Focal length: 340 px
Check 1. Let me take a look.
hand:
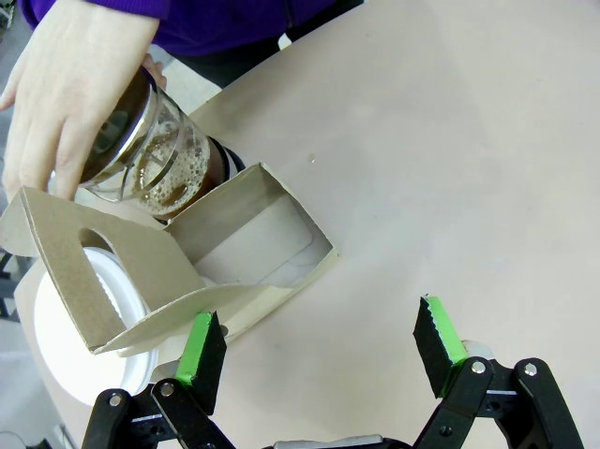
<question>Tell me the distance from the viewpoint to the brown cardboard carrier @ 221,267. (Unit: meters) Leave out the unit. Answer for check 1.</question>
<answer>0.328</answer>
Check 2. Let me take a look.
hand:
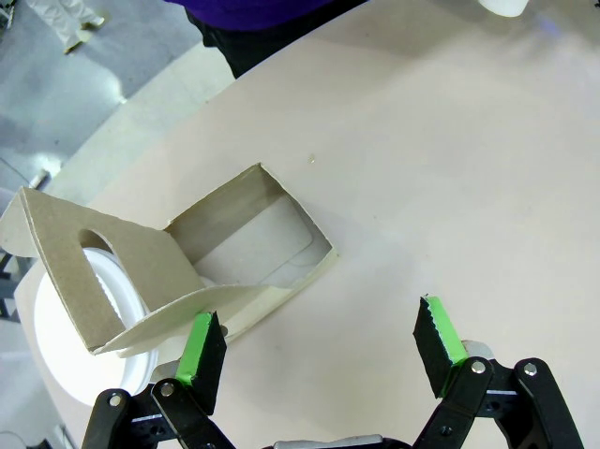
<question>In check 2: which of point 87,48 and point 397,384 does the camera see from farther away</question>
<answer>point 87,48</answer>
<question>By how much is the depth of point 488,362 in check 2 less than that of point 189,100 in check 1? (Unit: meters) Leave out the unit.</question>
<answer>1.316</answer>
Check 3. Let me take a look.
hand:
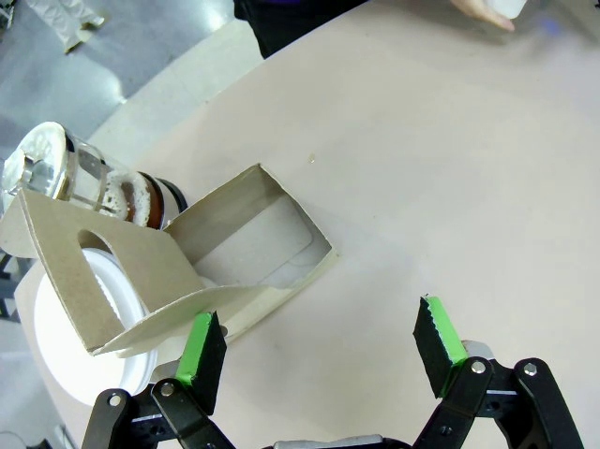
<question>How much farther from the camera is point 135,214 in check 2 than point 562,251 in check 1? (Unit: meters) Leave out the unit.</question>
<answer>0.095</answer>
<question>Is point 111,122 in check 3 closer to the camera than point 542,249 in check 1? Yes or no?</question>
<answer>no</answer>
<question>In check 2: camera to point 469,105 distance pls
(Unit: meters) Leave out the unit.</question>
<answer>0.310</answer>
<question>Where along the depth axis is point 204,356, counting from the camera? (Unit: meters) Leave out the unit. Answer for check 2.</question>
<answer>0.110</answer>
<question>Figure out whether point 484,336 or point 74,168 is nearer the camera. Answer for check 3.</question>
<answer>point 74,168</answer>
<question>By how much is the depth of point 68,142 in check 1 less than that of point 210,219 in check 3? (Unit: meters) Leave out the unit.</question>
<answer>0.137</answer>
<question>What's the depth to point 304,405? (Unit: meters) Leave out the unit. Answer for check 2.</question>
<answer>0.288</answer>
